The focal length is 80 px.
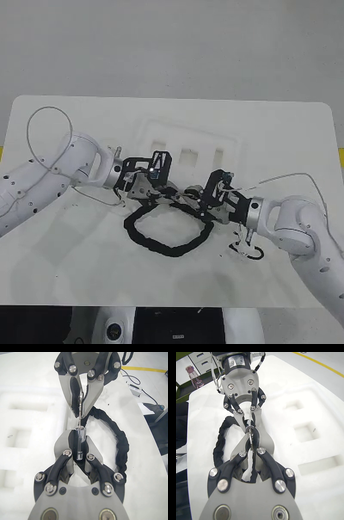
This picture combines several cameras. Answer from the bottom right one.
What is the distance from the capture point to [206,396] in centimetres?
37.7

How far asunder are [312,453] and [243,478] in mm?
188

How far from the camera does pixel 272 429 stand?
22.1 centimetres

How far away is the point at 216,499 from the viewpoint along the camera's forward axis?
49 mm

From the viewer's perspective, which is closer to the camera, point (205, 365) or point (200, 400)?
point (200, 400)

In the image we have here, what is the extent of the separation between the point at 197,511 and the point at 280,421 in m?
0.357

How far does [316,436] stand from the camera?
0.650 feet

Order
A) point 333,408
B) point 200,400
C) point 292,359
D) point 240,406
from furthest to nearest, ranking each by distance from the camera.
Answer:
point 292,359 → point 200,400 → point 240,406 → point 333,408

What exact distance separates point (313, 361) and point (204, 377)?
190.4 centimetres

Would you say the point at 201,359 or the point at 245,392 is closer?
the point at 245,392

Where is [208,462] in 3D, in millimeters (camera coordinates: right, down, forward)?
(-173, 92, 244)

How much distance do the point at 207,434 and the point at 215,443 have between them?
0.065 meters

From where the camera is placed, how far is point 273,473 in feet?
0.223

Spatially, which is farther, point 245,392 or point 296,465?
point 296,465

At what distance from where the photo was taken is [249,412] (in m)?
0.292

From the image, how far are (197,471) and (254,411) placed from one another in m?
0.279

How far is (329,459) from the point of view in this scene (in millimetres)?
176

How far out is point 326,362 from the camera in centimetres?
125.1

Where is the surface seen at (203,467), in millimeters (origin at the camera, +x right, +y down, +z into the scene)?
(-192, 107, 241)

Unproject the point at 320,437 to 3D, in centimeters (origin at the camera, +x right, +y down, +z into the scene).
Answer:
(15.2, 0.4, 19.6)

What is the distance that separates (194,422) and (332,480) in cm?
50.8

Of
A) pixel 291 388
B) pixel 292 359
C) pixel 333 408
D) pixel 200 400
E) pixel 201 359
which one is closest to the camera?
pixel 333 408

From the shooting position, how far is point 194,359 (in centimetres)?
107.9
